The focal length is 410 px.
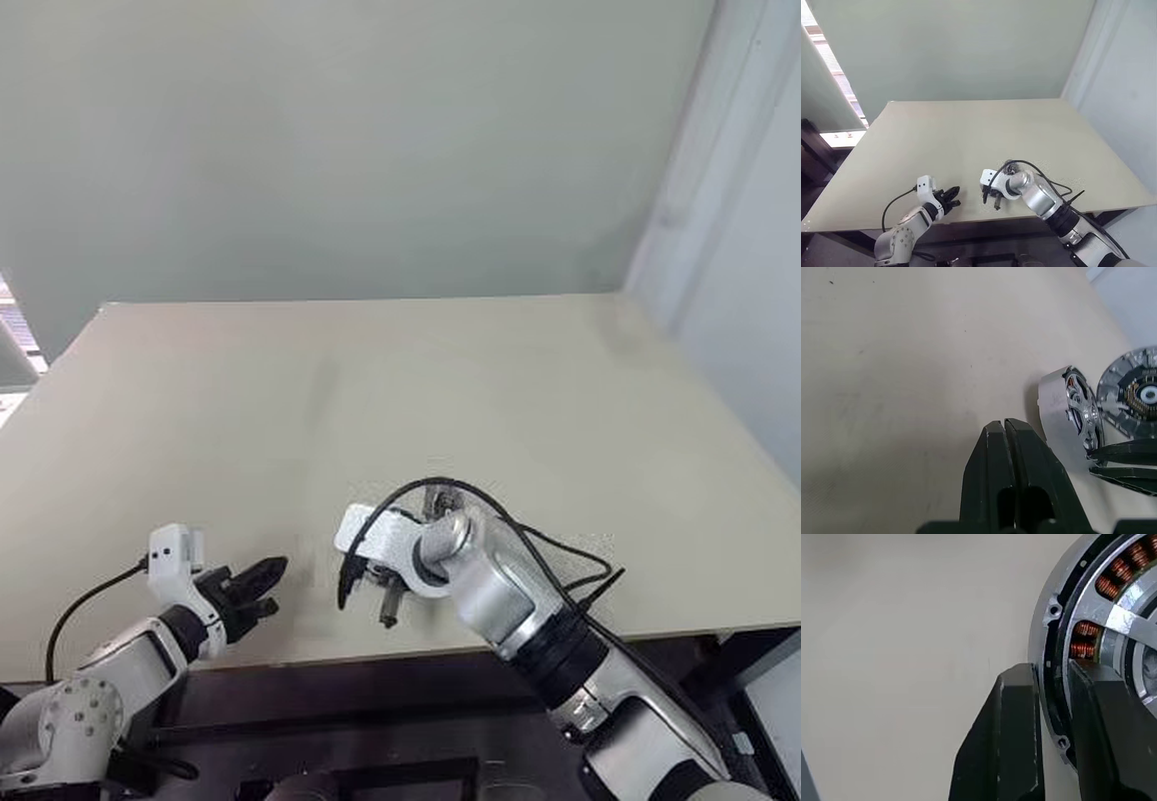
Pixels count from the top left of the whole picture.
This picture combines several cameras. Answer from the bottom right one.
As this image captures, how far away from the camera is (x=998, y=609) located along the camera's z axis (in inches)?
5.34

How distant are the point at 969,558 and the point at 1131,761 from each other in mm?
92

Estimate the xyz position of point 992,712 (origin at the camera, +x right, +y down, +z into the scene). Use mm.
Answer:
(3, 8, 79)

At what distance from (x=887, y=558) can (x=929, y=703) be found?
4.9 centimetres

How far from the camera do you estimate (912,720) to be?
5.20 inches

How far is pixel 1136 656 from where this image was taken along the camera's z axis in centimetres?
10.3

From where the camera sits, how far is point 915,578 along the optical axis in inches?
5.25

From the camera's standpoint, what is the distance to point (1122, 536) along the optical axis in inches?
3.88

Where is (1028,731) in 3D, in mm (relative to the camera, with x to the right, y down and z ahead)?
(9, 11, 72)

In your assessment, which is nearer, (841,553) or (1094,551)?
(1094,551)

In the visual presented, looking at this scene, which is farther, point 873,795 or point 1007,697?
point 873,795

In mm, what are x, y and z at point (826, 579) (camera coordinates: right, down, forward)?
(-48, -28, 131)

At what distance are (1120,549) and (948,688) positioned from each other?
0.067m

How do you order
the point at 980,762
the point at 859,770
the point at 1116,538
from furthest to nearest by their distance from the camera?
the point at 859,770 → the point at 1116,538 → the point at 980,762

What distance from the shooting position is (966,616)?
0.442ft

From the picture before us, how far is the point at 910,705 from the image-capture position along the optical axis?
0.132m

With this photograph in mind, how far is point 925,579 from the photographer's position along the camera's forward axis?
0.439 feet

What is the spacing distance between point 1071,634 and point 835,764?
81 millimetres

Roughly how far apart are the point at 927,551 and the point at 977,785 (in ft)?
0.298

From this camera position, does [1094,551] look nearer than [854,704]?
Yes

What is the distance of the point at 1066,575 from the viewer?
0.103m

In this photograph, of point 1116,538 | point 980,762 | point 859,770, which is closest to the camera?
point 980,762
